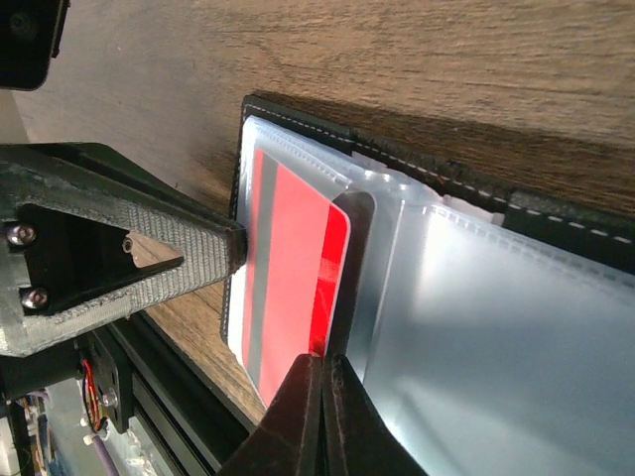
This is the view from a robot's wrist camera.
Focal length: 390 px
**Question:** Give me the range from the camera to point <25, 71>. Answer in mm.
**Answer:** Approx. 133 millimeters

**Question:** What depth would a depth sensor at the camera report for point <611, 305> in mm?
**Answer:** Approx. 68 millimeters

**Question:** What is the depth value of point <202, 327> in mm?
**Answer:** Approx. 191 millimeters

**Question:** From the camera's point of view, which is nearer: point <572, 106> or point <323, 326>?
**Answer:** Point <572, 106>

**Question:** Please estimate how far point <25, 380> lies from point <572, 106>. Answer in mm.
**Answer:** Approx. 383 millimeters

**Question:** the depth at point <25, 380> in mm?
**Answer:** Approx. 300 millimeters

